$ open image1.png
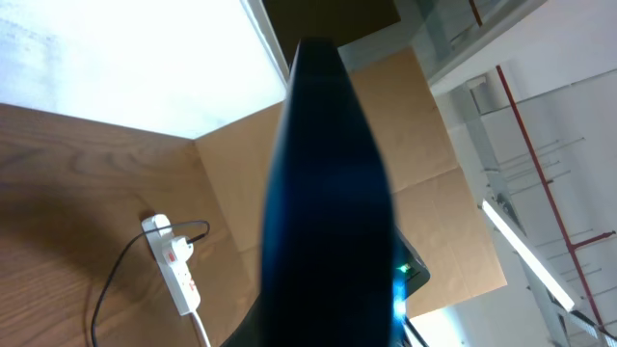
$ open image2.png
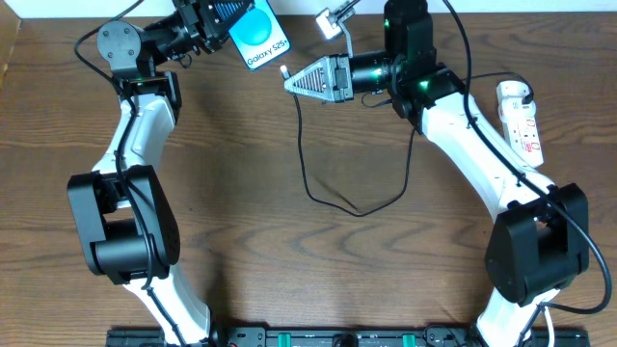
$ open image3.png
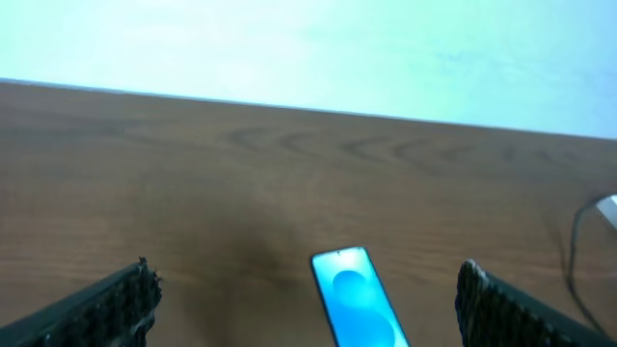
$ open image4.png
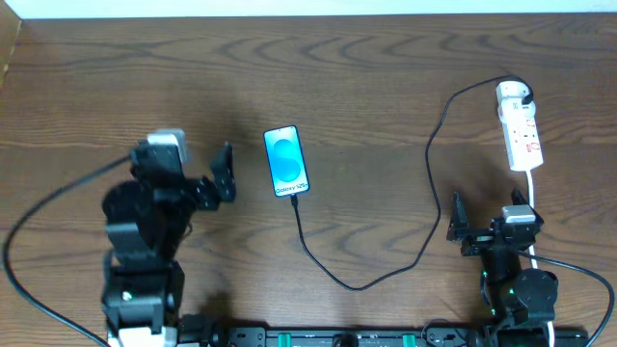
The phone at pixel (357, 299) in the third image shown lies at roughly 36 cm from the camera.
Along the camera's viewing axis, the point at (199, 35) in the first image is 47 cm out.
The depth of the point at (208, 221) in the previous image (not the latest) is 40 cm.
